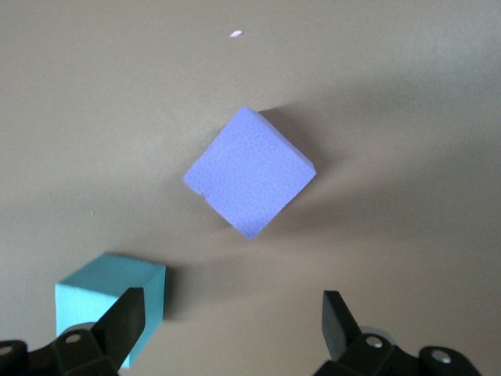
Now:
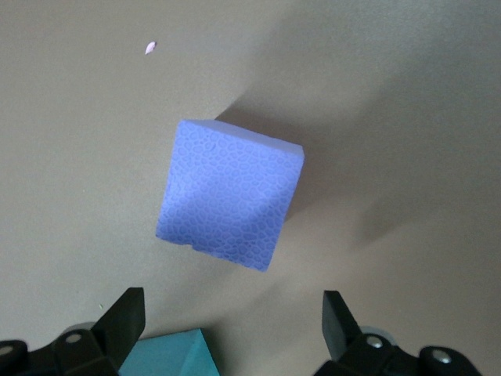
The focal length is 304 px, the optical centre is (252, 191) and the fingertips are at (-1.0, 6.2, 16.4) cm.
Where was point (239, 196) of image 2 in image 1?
[258, 178]
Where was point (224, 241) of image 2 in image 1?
[231, 205]
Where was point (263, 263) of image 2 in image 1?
[252, 233]
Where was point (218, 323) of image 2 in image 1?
[182, 268]
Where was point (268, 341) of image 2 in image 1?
[216, 299]
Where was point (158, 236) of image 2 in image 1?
[183, 180]
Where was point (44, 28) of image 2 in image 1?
out of view
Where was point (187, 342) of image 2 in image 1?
[151, 272]
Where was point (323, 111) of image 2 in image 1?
[341, 145]
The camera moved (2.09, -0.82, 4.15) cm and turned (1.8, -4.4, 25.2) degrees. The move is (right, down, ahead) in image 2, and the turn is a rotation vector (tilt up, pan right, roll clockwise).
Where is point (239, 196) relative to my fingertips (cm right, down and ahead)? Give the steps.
Same point in image 1: (258, 178)
Lens distortion: small
With the camera's turn undone = (258, 178) rotated by (-1.8, 4.4, -25.2) degrees = (277, 181)
Disparity in x = 277 − 239 = 38 px
Pixels from centre = 277 − 252 = 25 px
Depth = (focal length × move right − pixels from centre × move ahead) ÷ disparity = (304 × 2.09 − 25 × 4.15) ÷ 38 = (635.36 − 103.75) ÷ 38 = 531.61 ÷ 38 = 14.0 cm
Right of the camera = (x − centre x) × depth ÷ focal length = (239 − 252) × 14.0 ÷ 304 = -0.6 cm
Down from the camera = (y − centre y) × depth ÷ focal length = (196 − 191) × 14.0 ÷ 304 = 0.2 cm
Offset = (right, down, depth) − fingertips = (-0.6, 0.2, 14.0) − (-1.0, 6.2, 16.4) = (0.4, -6.0, -2.4) cm
Between the fingers? no
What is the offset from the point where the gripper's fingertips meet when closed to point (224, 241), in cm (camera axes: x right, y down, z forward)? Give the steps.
Same point in image 1: (231, 205)
Lens distortion: small
With the camera's turn undone = (231, 205) rotated by (-1.8, 4.4, -25.2) degrees = (264, 217)
Disparity in x = 264 − 224 = 40 px
Pixels from centre = 264 − 252 = 12 px
Depth = (focal length × move right − pixels from centre × move ahead) ÷ disparity = (304 × 2.09 − 12 × 4.15) ÷ 40 = (635.36 − 49.8) ÷ 40 = 585.56 ÷ 40 = 14.6 cm
Right of the camera = (x − centre x) × depth ÷ focal length = (224 − 252) × 14.6 ÷ 304 = -1.3 cm
Down from the camera = (y − centre y) × depth ÷ focal length = (241 − 191) × 14.6 ÷ 304 = 2.4 cm
Offset = (right, down, depth) − fingertips = (-1.3, 2.4, 14.6) − (-1.0, 6.2, 16.4) = (-0.3, -3.8, -1.8) cm
Between the fingers? no
